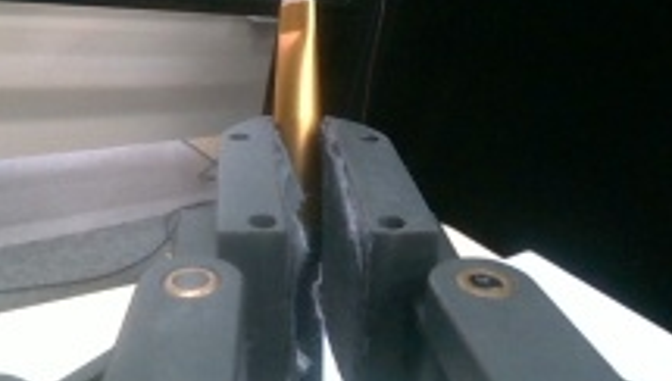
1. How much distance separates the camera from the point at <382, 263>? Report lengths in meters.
0.077 m
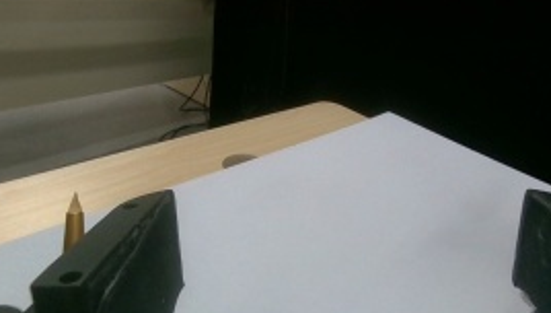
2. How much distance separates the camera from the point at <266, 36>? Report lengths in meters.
1.498 m
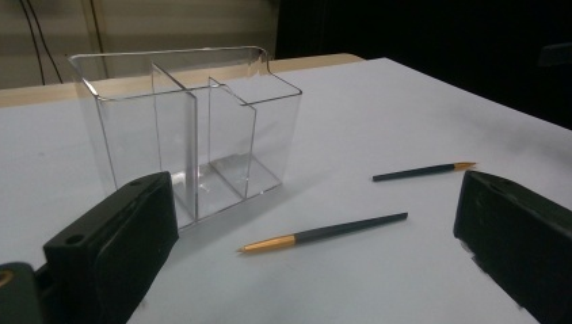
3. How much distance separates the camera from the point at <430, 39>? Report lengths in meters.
1.252 m
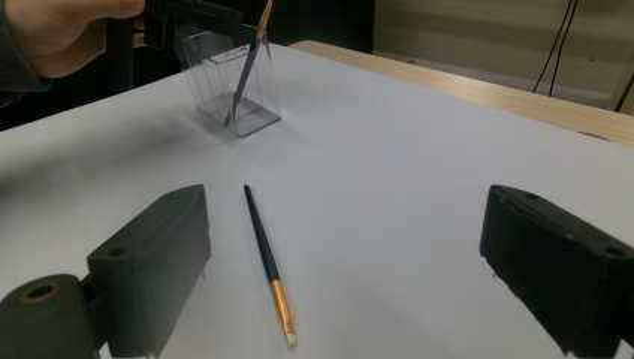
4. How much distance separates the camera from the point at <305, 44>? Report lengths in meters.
0.668 m
